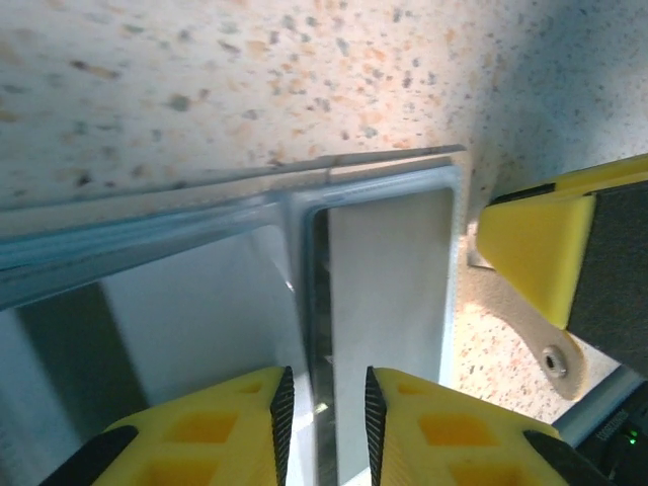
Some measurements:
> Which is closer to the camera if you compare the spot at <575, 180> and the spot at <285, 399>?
the spot at <285, 399>
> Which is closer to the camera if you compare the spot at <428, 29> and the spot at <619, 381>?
the spot at <428, 29>
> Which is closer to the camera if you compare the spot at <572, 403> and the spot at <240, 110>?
the spot at <240, 110>
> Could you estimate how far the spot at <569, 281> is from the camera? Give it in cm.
approximately 10.0 cm
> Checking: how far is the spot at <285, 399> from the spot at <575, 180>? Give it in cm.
approximately 11.9 cm
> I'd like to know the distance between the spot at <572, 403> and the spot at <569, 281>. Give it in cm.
approximately 20.7 cm
